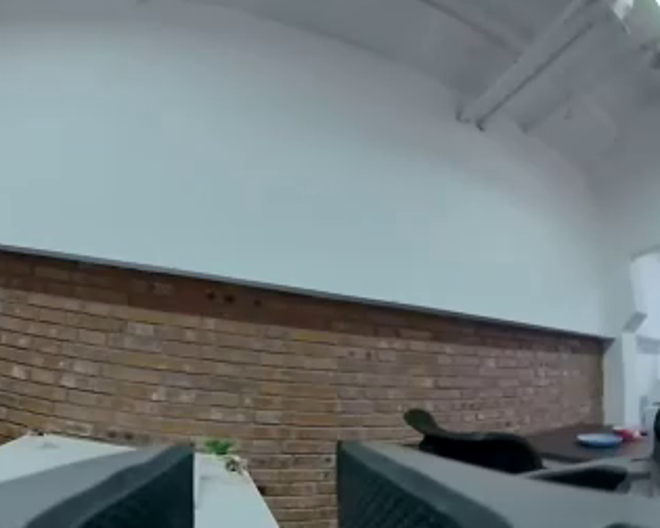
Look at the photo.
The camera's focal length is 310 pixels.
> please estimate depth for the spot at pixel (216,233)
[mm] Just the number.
1126
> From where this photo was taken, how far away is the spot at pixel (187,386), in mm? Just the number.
1032
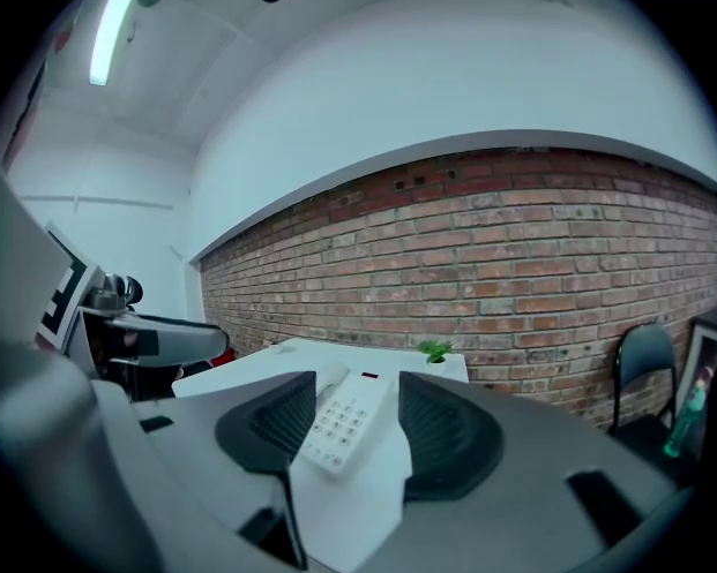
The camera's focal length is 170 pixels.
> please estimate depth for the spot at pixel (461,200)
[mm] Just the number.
499
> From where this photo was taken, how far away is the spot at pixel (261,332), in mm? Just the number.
1025
